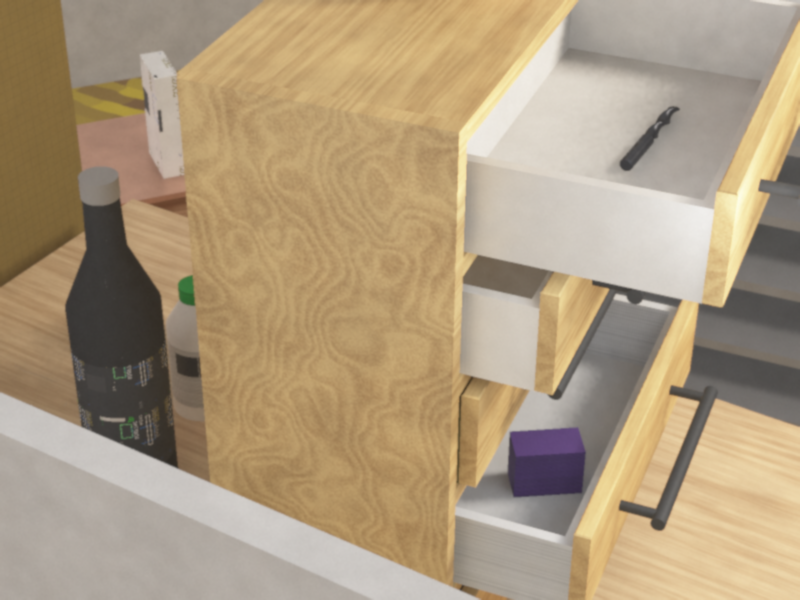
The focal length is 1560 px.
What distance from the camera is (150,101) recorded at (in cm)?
253.9

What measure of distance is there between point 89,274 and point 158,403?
130 millimetres

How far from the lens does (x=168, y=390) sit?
50.34 inches

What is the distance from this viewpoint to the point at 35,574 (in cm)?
67.1

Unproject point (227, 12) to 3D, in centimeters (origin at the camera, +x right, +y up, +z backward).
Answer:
(-43.3, 72.1, -391.3)

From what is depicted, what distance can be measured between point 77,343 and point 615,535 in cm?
44.2

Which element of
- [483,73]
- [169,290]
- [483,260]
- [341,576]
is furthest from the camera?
[169,290]

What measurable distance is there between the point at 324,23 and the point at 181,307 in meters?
0.435

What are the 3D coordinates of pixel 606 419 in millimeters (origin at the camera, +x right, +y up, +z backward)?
(164, -95, -1242)

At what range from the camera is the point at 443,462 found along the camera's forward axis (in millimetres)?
1008

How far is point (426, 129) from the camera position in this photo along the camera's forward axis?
2.884 ft

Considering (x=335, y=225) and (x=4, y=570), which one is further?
(x=335, y=225)

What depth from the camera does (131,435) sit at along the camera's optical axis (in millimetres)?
1265

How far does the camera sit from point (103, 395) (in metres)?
1.241

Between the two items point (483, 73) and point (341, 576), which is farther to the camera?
point (483, 73)

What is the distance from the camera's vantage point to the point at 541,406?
125.5 cm

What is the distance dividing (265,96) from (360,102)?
0.185ft

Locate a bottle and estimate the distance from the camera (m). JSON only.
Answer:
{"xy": [118, 331], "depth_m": 1.207}
